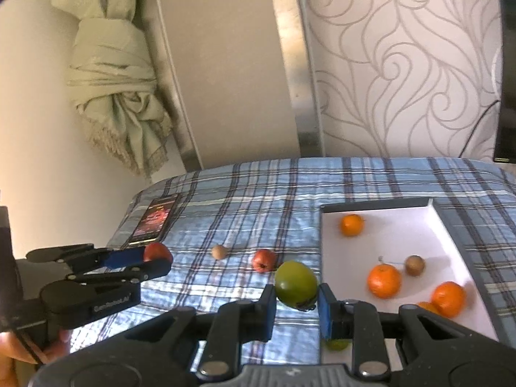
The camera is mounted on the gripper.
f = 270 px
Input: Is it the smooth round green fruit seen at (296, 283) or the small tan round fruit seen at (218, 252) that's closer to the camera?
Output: smooth round green fruit
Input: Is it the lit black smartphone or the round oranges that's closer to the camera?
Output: round oranges
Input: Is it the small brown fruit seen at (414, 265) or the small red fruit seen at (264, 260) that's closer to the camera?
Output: small brown fruit
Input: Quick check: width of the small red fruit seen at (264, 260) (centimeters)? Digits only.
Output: 3.1
